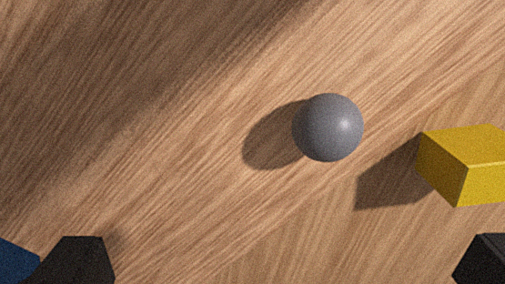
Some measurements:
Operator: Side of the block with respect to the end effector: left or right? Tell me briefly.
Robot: Right!
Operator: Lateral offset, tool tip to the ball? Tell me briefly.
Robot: About 4.2 cm to the right, I think.
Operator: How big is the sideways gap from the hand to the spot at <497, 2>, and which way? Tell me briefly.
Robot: Approximately 14.9 cm to the right.
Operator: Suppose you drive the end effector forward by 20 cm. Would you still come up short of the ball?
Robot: no
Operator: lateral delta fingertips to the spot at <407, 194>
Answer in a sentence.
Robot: That's 14.0 cm to the right.
